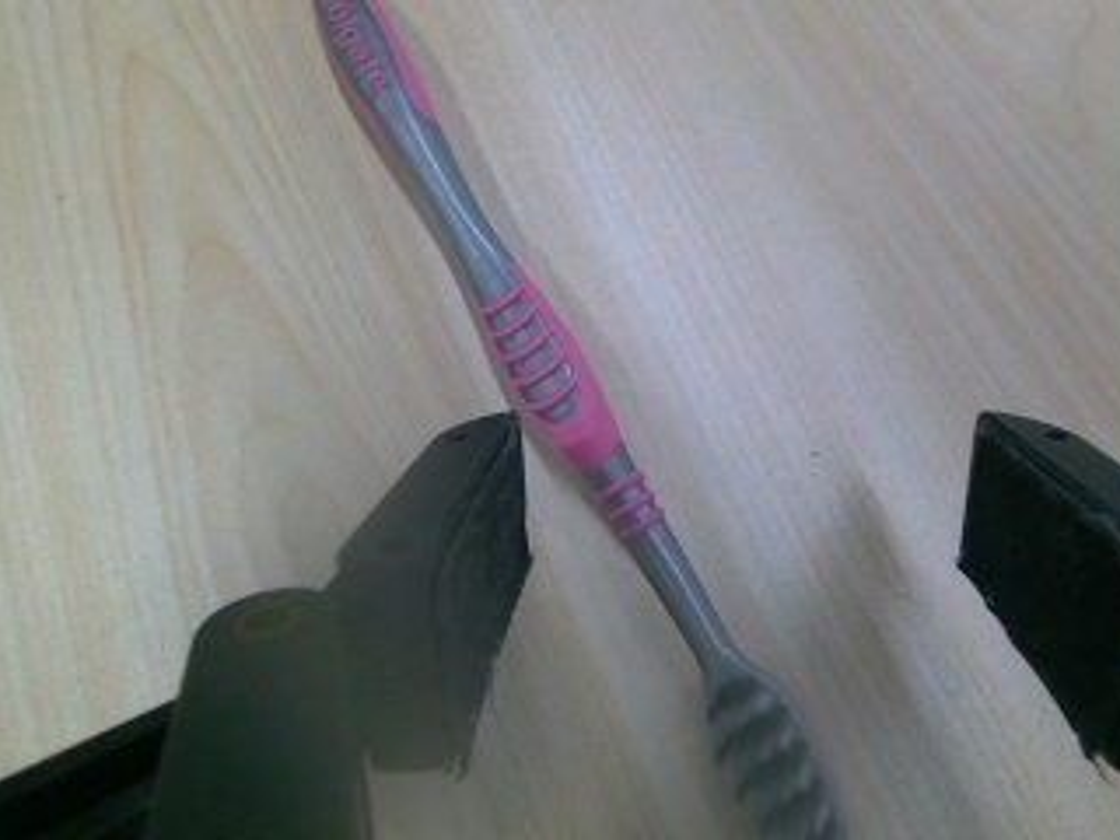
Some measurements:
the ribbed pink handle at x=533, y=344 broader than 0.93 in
No.
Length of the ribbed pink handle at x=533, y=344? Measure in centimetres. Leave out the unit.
3
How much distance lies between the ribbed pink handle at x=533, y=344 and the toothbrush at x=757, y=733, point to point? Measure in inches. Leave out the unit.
3
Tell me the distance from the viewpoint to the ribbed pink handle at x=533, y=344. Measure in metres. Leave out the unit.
0.13
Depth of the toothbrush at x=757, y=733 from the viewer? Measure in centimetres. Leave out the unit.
12
